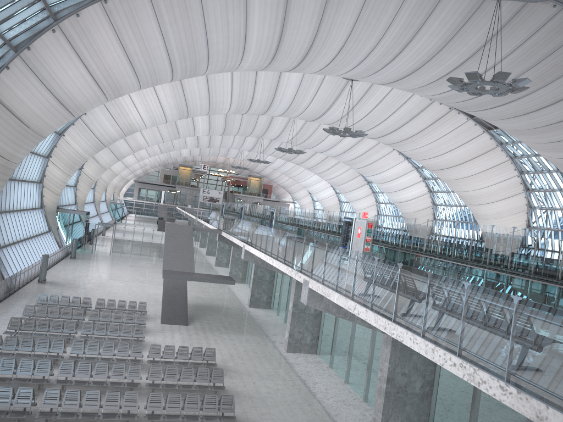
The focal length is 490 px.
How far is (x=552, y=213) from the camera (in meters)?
50.1

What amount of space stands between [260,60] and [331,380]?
1937 cm

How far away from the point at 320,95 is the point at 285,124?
1841cm

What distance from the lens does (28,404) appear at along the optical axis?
1338 centimetres

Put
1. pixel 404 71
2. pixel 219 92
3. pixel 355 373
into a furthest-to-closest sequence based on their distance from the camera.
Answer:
1. pixel 219 92
2. pixel 404 71
3. pixel 355 373

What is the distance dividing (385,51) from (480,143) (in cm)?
2377

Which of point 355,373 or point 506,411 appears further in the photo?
point 355,373

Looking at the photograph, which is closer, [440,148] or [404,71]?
[404,71]

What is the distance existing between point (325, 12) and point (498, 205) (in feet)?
121

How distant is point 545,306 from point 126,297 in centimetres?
2885

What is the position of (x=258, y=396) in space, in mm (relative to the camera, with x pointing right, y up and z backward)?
(-840, -6668, -17521)

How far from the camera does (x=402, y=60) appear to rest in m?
30.7

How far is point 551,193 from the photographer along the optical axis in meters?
48.8

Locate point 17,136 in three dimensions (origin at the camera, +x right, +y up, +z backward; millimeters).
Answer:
(-14053, 3971, -25990)

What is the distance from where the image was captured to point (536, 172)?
48.3 m

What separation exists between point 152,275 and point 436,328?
36305 mm

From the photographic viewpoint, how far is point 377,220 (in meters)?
24.0

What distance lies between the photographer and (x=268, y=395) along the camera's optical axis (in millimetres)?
17701

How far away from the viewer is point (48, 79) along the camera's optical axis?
960 inches

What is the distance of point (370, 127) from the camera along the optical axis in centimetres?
5083

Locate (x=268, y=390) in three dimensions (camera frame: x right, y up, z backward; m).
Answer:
(-0.50, -6.71, -18.23)

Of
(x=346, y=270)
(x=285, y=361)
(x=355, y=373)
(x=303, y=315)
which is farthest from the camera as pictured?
(x=303, y=315)
